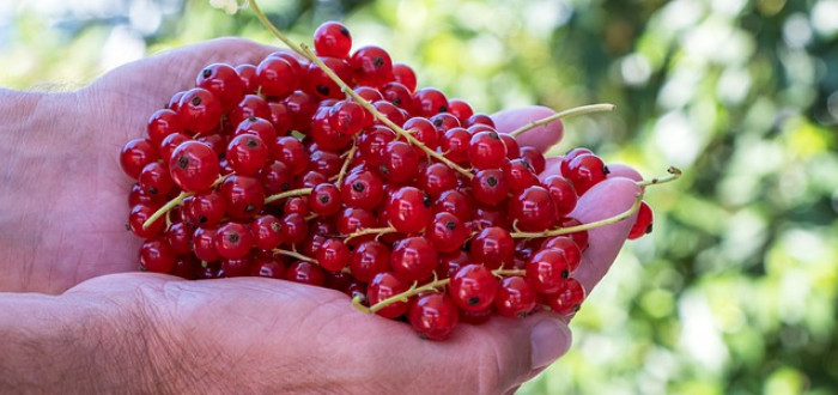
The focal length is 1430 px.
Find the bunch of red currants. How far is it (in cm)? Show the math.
Location: (357, 190)
Edges: (127, 144), (648, 230)
Size in the image = sqrt((648 - 127)**2 + (230 - 144)**2) = 528 px
Actual size ~ 12.9 cm
Depth = focal length * actual size / size in the image = 1430 * 12.9 / 528 = 34.9 cm
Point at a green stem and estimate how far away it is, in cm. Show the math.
Location: (583, 225)
Edges: (512, 237), (639, 206)
Size in the image = sqrt((639 - 512)**2 + (237 - 206)**2) = 131 px
Actual size ~ 3.1 cm
Depth = focal length * actual size / size in the image = 1430 * 3.1 / 131 = 33.8 cm
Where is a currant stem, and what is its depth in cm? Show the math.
Location: (382, 116)
Edges: (301, 47), (469, 178)
Size in the image = sqrt((469 - 301)**2 + (178 - 47)**2) = 213 px
Actual size ~ 5.2 cm
Depth = focal length * actual size / size in the image = 1430 * 5.2 / 213 = 34.9 cm
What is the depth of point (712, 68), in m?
0.507
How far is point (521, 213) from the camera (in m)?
0.340
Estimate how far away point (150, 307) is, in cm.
32.5
